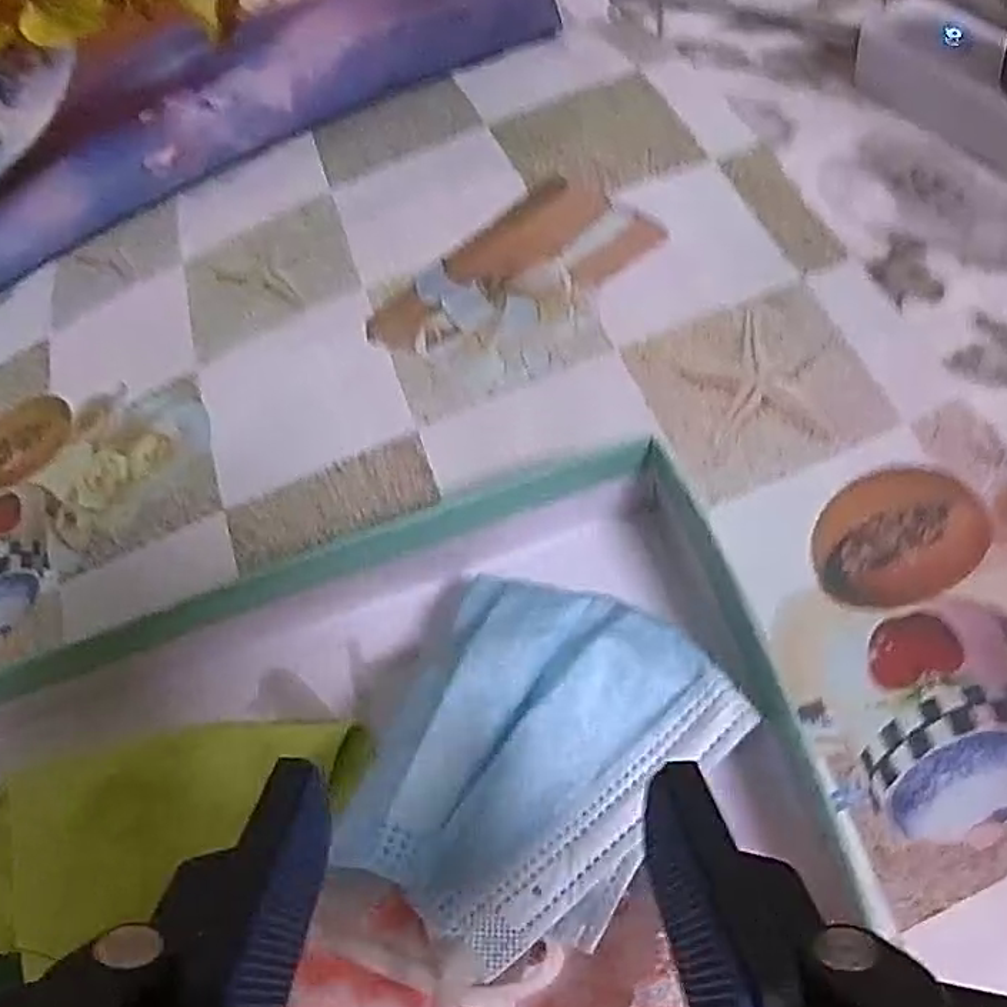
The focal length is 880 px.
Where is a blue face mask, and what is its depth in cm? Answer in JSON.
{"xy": [497, 803], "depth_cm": 18.0}
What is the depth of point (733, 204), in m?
0.276
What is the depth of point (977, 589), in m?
0.205
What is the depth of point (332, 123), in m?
0.345
